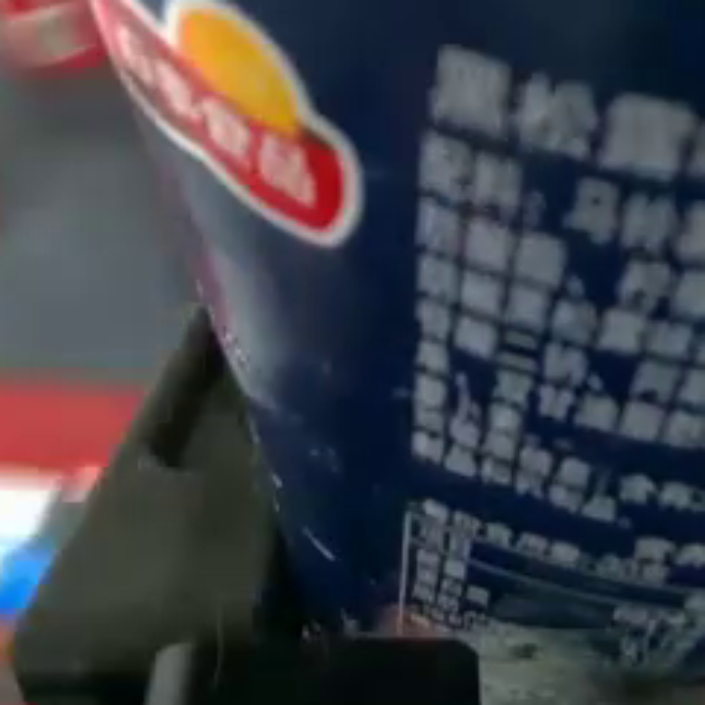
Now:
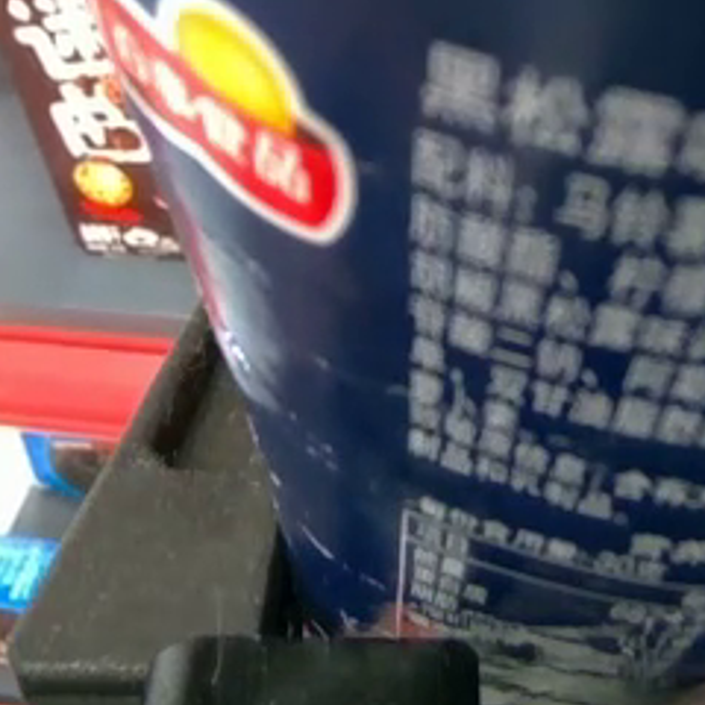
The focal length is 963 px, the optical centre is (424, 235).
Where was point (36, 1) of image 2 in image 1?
hidden
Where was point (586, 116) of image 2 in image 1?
moved
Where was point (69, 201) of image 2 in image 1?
hidden
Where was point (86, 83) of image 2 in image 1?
hidden
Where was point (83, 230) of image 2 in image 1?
hidden
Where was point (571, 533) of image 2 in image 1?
on the gripper
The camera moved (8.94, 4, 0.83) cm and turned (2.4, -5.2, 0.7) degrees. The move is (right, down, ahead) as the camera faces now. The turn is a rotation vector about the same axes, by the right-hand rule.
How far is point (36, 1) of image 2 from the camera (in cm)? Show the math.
Match in image 1: hidden, so can't triangulate
Depth ≈ 29.0 cm
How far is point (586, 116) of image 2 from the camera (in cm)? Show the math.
Match in image 1: it moved, so can't triangulate
Depth ≈ 3.8 cm
